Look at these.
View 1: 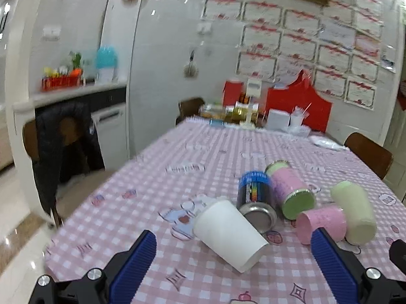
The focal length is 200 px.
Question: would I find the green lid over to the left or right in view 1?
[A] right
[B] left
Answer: A

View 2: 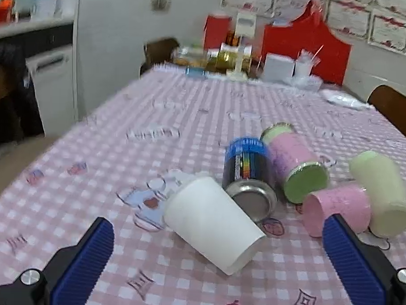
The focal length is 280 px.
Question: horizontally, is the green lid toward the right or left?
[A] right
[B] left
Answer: A

